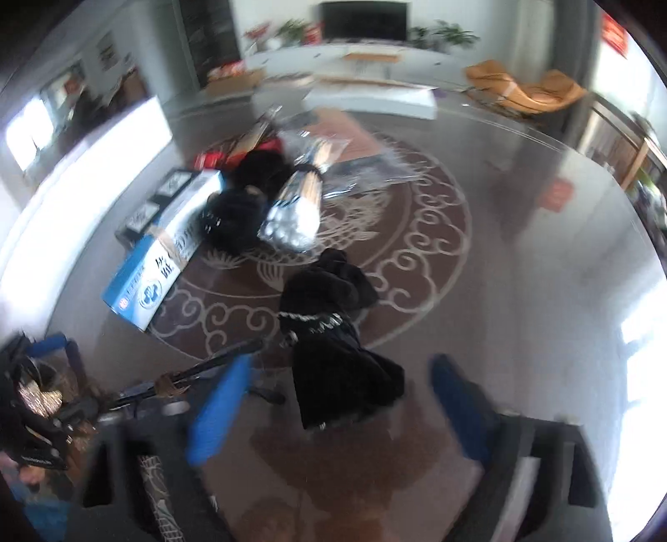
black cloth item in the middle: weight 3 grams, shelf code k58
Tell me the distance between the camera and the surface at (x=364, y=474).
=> 11.7 cm
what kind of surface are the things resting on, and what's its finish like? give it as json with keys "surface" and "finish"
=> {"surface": "table", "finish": "shiny"}
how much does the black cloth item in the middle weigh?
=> the black cloth item in the middle weighs 3 grams.
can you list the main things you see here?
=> there's a black cloth pouch, a blue and white box, some clear plastic packaging, a tv, potted plants, a tan chair and the blue-tipped gripper.
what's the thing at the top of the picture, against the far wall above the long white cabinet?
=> it's a tv with a dark screen.
